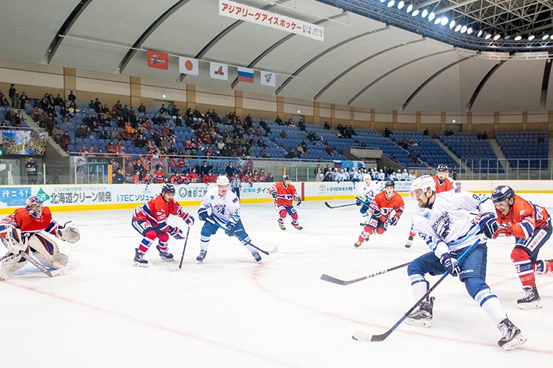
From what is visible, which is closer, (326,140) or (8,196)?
(8,196)

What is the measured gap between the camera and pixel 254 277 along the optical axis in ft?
19.7

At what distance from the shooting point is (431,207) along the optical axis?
3.97m

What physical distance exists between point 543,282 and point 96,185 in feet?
43.0

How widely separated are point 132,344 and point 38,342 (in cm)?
69

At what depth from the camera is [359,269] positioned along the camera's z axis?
6.61m

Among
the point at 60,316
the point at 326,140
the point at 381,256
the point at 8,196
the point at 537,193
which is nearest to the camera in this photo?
the point at 60,316

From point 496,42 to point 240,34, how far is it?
1432cm

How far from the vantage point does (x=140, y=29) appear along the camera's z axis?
1945 centimetres

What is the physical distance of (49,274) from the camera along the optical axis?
231 inches

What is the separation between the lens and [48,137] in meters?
17.8

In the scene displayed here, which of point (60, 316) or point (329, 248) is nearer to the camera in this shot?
point (60, 316)

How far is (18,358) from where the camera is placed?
3.32 metres

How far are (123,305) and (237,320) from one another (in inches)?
46.6

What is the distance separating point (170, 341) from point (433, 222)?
2.19 m

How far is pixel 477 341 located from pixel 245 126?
74.1ft

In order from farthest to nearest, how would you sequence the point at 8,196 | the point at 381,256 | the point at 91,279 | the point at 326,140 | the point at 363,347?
1. the point at 326,140
2. the point at 8,196
3. the point at 381,256
4. the point at 91,279
5. the point at 363,347

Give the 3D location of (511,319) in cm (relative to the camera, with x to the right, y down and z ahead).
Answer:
(201, 116, 428)

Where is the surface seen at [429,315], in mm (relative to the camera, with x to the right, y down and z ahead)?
(1235, 1062, 4035)

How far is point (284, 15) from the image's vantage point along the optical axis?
20.3 m

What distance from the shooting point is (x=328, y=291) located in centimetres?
529

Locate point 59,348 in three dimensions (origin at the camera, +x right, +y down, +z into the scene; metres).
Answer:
(-1.53, 1.16, 3.51)

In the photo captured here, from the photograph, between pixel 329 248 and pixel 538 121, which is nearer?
pixel 329 248
